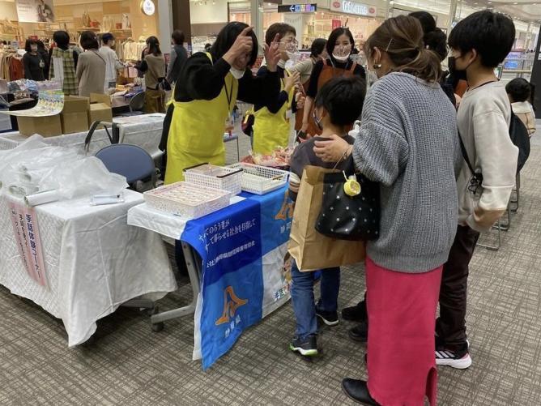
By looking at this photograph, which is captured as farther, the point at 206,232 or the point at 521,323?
the point at 521,323

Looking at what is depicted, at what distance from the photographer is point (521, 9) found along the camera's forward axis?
1461 cm

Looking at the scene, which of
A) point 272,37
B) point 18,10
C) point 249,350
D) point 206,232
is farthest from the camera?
point 18,10

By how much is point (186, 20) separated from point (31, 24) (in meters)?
4.80

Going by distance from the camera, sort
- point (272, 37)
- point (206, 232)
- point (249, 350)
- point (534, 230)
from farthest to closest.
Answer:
point (534, 230) > point (272, 37) > point (249, 350) > point (206, 232)

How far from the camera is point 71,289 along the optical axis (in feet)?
5.97

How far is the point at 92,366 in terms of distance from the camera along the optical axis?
192 centimetres

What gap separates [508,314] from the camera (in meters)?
2.39

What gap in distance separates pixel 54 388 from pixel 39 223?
26.9 inches

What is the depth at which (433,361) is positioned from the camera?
1.51 m

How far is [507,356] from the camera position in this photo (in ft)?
6.72

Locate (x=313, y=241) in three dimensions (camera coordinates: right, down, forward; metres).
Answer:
(0.15, 0.14, 1.59)

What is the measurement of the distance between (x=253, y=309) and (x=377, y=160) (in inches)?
46.8

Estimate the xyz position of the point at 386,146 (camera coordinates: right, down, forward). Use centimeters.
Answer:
(32, -16, 123)

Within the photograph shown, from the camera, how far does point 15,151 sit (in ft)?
7.71

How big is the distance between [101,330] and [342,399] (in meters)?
1.20

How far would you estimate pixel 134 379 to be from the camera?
1843mm

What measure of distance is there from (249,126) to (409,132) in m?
2.34

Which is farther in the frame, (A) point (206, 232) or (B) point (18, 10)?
(B) point (18, 10)

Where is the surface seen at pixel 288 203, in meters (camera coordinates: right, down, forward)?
(0.09, 0.00, 2.19)

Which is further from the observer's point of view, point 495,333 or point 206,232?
point 495,333

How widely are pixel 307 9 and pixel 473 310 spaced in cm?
1128

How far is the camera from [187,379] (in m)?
1.85
